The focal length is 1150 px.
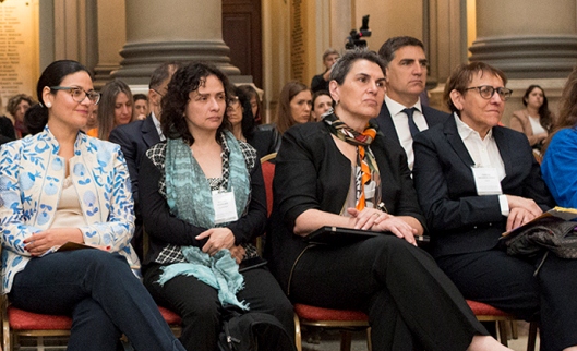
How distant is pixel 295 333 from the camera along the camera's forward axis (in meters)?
4.12

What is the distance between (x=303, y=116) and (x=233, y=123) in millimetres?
894

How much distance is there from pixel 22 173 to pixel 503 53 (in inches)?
185

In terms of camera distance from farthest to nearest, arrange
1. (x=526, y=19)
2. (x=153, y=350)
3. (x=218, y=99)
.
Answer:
1. (x=526, y=19)
2. (x=218, y=99)
3. (x=153, y=350)

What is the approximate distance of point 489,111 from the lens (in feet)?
15.1

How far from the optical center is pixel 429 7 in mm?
14164

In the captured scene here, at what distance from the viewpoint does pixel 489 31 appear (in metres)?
8.27

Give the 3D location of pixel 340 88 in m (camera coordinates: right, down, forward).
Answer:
(0.21, -0.35, 4.62)

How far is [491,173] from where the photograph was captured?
457 centimetres

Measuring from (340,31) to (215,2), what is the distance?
5868mm

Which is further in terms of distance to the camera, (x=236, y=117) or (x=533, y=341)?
(x=236, y=117)

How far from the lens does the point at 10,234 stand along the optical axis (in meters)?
4.18

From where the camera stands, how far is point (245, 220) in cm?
442

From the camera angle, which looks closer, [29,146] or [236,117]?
[29,146]

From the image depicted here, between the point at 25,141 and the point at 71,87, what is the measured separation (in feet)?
0.86

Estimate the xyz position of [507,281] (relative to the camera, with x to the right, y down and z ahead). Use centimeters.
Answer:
(81, 39, 418)

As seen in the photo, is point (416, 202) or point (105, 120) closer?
point (416, 202)

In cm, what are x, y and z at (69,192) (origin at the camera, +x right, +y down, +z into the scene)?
(-82, 6, 432)

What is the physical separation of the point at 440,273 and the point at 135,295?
3.40ft

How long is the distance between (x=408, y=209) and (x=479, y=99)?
54 cm

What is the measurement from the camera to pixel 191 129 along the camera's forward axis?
453cm

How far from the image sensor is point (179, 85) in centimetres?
449

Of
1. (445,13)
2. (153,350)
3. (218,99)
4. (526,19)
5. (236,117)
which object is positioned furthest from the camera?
(445,13)
